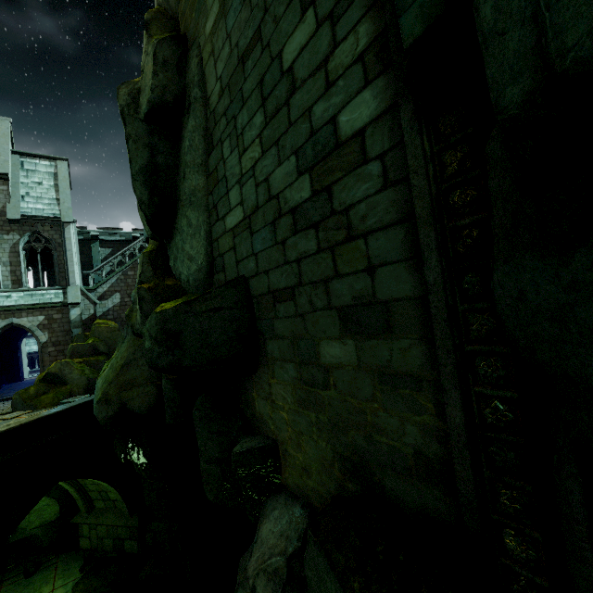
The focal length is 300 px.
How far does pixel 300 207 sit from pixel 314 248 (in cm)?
78

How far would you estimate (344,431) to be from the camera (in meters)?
4.48

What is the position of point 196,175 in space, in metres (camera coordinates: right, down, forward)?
(-2.81, -3.42, 8.38)

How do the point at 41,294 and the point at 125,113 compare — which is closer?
the point at 125,113

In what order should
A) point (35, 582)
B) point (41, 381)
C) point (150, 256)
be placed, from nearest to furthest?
point (150, 256), point (35, 582), point (41, 381)

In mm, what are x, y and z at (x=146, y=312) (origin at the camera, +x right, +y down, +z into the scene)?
(-5615, 608, 11125)

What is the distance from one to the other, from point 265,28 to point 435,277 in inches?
216

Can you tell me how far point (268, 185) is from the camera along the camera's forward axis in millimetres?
5652

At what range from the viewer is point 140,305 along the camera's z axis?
11.2 meters

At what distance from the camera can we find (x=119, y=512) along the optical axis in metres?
14.6

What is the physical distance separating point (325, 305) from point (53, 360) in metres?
25.1

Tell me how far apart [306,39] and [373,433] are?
5.79 metres

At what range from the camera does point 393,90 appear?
335 centimetres

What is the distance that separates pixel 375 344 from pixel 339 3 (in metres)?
4.48

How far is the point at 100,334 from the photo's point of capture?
69.4 ft

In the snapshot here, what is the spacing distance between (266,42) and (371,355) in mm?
5717

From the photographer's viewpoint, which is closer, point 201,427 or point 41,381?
point 201,427

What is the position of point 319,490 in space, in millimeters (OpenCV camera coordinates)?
(393, 3358, 5129)

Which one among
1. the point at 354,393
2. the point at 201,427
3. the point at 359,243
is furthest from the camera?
the point at 201,427

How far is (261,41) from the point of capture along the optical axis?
543 centimetres

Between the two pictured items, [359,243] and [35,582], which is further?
[35,582]

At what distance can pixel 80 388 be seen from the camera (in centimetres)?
1722

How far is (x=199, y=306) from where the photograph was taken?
6.87 meters
